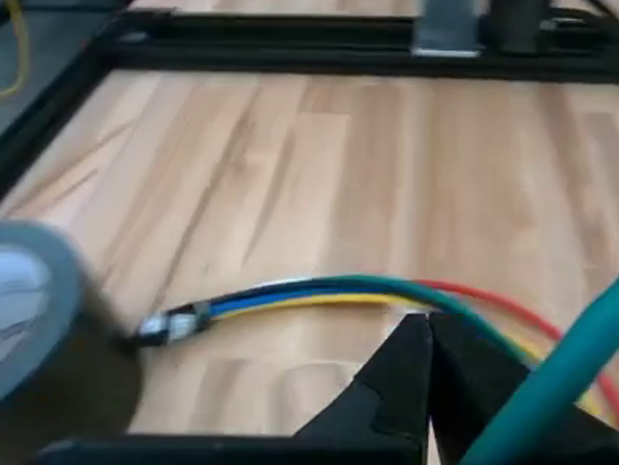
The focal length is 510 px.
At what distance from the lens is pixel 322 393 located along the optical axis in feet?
0.817

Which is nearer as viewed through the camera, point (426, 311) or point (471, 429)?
point (471, 429)

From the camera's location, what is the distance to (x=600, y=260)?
28.2cm

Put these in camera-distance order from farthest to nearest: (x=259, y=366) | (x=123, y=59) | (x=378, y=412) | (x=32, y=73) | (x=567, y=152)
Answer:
1. (x=32, y=73)
2. (x=123, y=59)
3. (x=567, y=152)
4. (x=259, y=366)
5. (x=378, y=412)

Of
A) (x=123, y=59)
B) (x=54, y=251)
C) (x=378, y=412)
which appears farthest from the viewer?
(x=123, y=59)

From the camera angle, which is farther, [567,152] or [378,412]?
[567,152]

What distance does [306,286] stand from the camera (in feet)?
0.923

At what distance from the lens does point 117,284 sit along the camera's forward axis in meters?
0.314

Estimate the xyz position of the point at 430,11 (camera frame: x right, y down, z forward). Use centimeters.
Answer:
(11.4, -20.5, 47.0)

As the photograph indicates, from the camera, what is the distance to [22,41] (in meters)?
2.474

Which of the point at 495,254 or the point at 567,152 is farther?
the point at 567,152

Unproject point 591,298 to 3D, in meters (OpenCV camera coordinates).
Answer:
(0.157, 0.037, 0.266)

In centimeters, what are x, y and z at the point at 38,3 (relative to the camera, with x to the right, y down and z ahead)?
(-136.2, -115.8, 277.9)

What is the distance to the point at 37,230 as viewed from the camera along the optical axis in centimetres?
24.4

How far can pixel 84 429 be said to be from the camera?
224 mm

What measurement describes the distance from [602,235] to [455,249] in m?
0.092

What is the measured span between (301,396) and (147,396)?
7.7 cm

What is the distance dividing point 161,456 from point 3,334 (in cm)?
29.0

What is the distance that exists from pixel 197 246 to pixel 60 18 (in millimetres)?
2773

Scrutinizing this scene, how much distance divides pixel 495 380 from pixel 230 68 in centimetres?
44.5

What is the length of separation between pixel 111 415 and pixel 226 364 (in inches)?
2.24

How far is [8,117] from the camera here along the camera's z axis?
2043 mm

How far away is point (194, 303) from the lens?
27.3 centimetres
